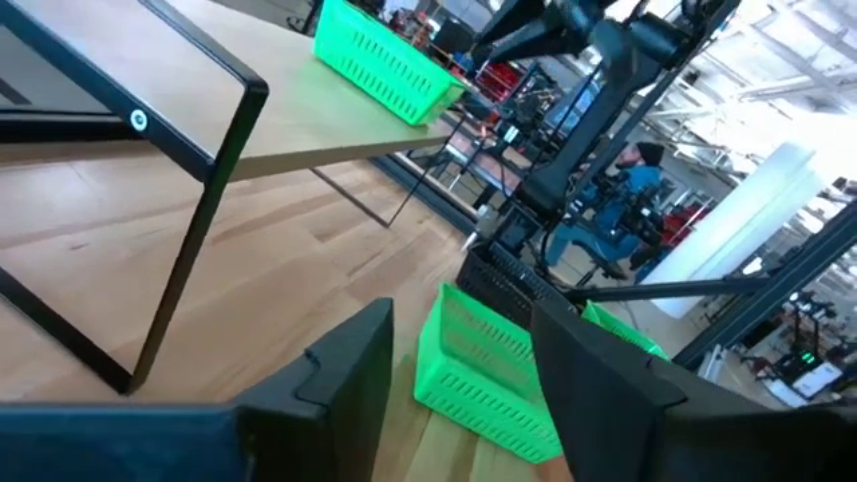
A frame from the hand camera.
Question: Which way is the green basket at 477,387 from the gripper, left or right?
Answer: right

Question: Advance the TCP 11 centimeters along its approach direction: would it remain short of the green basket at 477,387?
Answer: Yes.

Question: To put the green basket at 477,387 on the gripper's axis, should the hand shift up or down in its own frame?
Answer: Down.

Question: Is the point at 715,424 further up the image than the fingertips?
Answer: No.

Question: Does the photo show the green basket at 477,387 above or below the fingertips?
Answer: Below.

